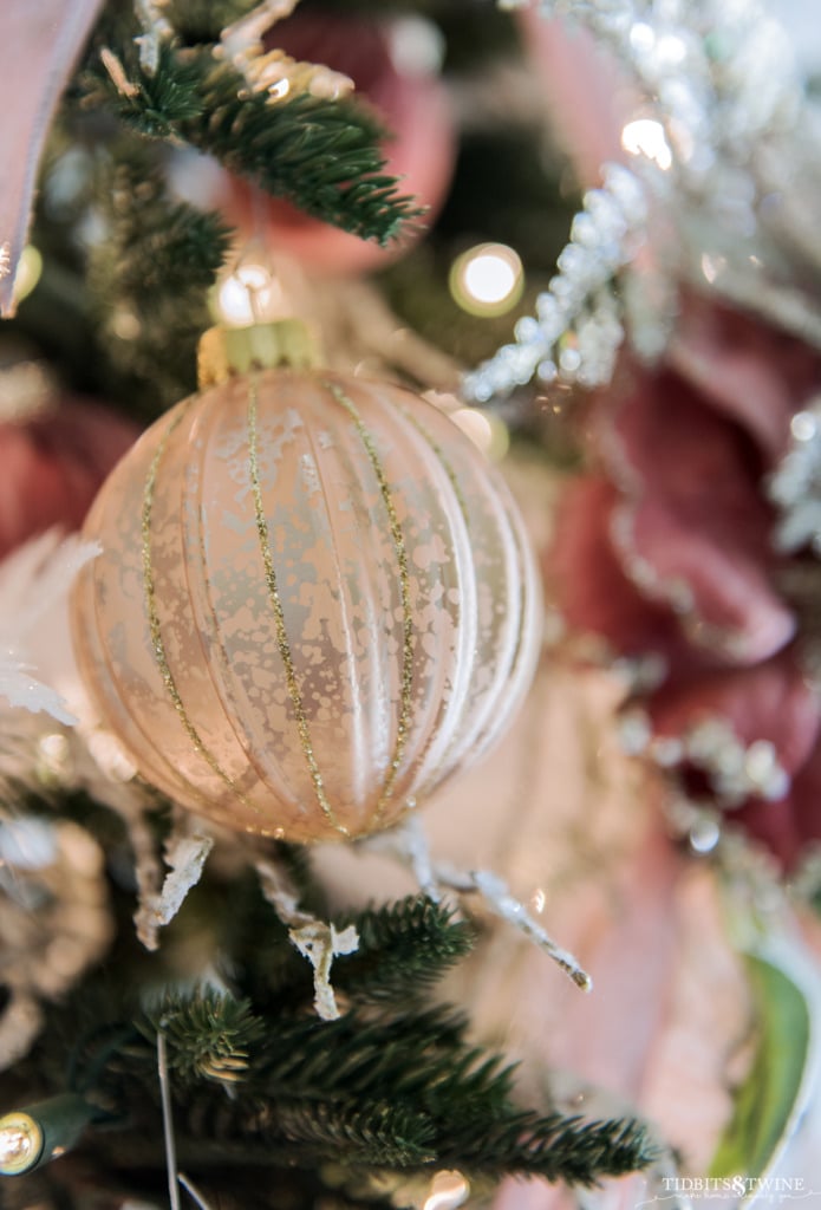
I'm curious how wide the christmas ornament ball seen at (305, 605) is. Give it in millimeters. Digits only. 75
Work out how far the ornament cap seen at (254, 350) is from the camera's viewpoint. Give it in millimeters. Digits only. 266
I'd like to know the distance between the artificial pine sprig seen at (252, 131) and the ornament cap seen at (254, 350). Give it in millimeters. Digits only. 37
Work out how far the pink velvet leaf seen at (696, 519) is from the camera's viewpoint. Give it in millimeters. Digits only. 351
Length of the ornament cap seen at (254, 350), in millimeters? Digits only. 21
